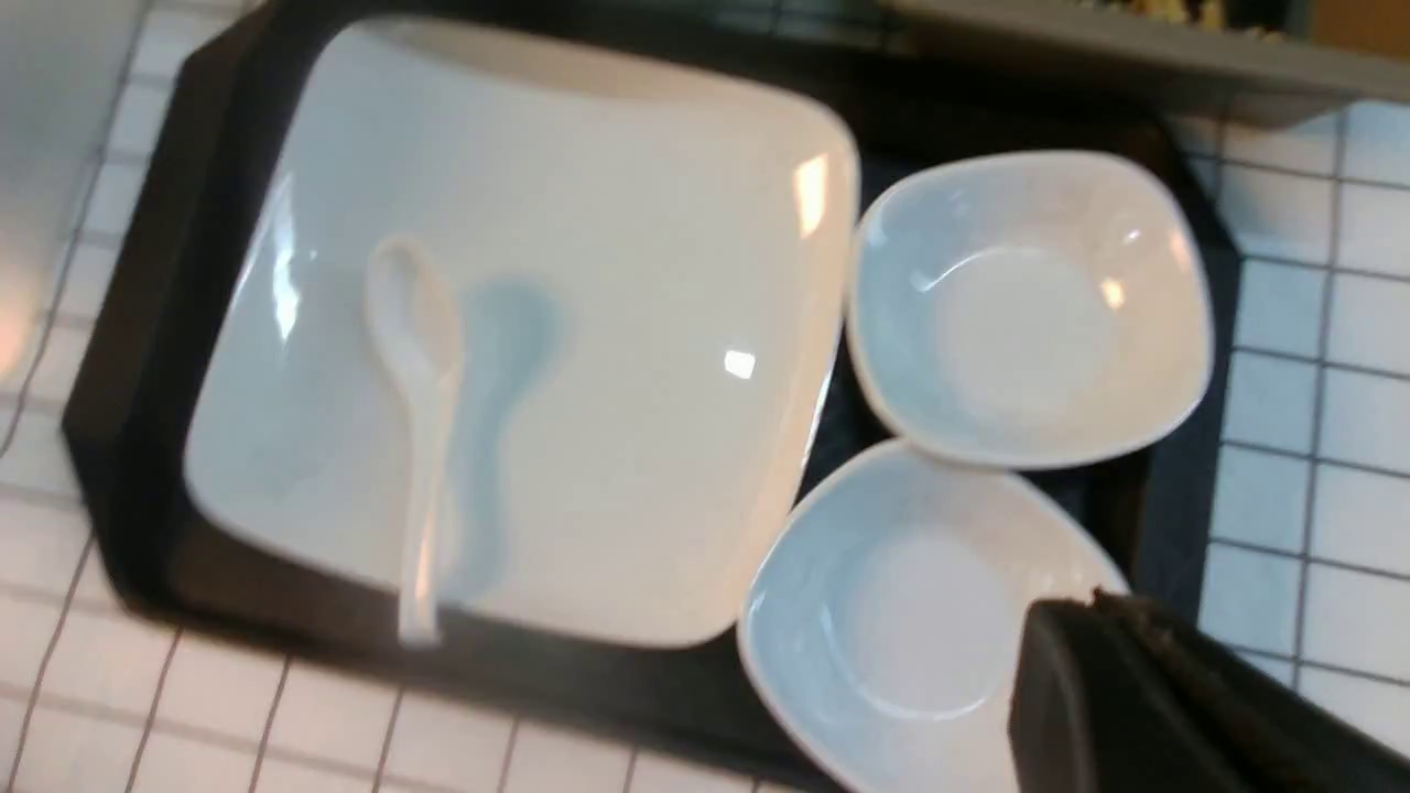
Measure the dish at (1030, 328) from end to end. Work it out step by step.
Actual span ≈ 13.3 cm
Edges: (848, 326), (1207, 296)
Span in pixels = √((1207 - 848)² + (326 - 296)²) = 360 px
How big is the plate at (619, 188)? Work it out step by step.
Actual span ≈ 25.0 cm
Edges: (249, 251), (819, 403)
Span in pixels = √((819 - 249)² + (403 - 251)²) = 590 px
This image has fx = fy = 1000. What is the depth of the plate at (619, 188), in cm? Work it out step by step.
Depth = focal length × actual span / span in pixels = 1000 × 25.0 / 590 = 42.4 cm
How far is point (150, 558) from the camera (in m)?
0.411
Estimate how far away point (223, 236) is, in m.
0.421
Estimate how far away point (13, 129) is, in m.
0.409
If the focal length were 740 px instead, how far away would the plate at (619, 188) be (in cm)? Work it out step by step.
Depth = focal length × actual span / span in pixels = 740 × 25.0 / 590 = 31.4 cm
